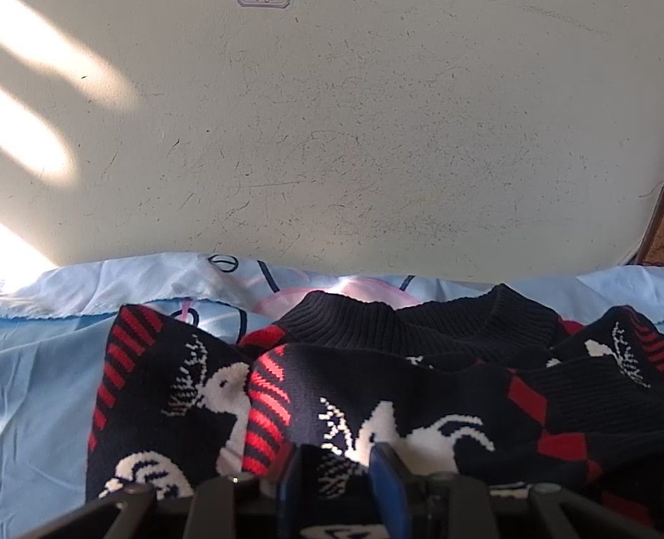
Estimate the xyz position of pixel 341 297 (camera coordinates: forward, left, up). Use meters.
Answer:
(0.273, -0.005, -0.016)

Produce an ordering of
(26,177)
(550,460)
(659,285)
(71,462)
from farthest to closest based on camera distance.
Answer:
1. (659,285)
2. (26,177)
3. (71,462)
4. (550,460)

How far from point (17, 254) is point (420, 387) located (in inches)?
13.47

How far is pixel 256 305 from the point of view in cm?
30.7

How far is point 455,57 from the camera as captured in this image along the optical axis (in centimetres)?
32.1

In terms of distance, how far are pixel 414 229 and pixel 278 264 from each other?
0.112 metres

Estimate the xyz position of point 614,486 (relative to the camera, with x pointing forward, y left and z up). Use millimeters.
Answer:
(145, -111, -80)

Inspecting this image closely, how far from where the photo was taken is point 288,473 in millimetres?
111

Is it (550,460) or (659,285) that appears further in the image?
(659,285)

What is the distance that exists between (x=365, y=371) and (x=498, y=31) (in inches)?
11.25

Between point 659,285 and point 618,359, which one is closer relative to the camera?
point 618,359

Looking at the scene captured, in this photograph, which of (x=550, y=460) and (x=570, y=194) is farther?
(x=570, y=194)

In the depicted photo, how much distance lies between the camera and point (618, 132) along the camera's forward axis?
0.355 m

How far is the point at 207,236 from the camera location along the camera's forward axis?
0.357 metres

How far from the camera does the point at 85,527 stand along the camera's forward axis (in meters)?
0.069

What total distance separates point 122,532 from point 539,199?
15.40 inches

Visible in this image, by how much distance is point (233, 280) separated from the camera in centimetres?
32.0

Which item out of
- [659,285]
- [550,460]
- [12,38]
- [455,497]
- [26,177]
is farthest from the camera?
[659,285]

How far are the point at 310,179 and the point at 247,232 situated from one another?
0.207 feet

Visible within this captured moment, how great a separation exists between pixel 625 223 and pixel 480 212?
0.161m

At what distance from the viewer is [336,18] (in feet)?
0.987

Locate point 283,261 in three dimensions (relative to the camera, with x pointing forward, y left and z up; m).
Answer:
(0.372, 0.038, 0.007)

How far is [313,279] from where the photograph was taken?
13.78 inches
